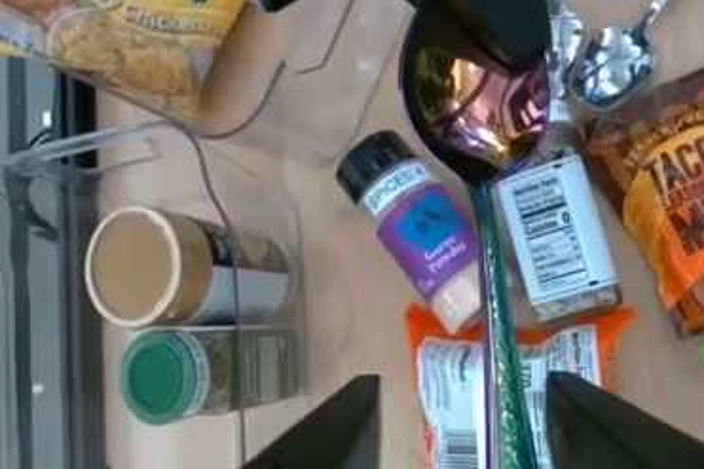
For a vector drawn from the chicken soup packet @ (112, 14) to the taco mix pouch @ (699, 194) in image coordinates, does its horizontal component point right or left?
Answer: Right.
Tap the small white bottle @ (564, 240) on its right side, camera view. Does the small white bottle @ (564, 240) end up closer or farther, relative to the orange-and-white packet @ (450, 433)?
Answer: Closer.
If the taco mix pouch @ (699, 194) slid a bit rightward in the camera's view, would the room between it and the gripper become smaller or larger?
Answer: Larger.
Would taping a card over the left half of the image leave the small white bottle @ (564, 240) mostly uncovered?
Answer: Yes.
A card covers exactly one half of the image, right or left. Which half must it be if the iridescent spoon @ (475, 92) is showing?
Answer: Left.
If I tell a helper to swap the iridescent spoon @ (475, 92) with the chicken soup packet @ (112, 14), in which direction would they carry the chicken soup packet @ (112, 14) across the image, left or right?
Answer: Right.
